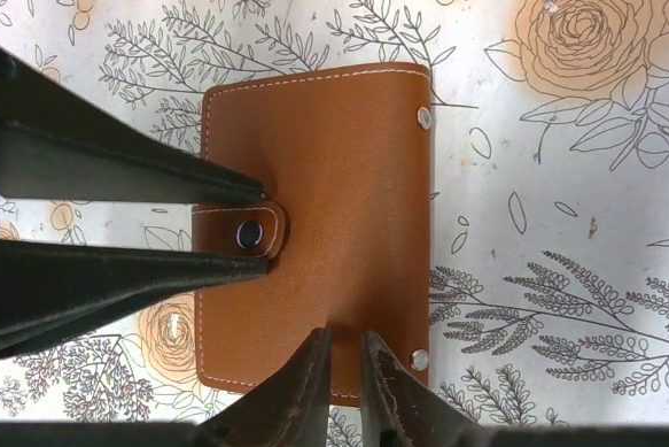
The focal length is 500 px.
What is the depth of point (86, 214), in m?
0.208
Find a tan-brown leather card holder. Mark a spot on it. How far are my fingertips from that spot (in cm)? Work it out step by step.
Where the fingertips would meet: at (344, 342), depth: about 14.9 cm
Tan-brown leather card holder: at (323, 131), depth: about 15.6 cm
Ahead = object depth - fingertip depth = 15.6 - 14.9 = 0.7 cm
Right of the fingertips: about -0.7 cm
Down from the fingertips: about -6.5 cm
Distance = sqrt(ahead^2 + right^2 + down^2) = sqrt(0.7^2 + (-0.7)^2 + (-6.5)^2) = 6.6 cm
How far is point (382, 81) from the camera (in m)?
0.150
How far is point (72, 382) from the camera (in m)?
0.211
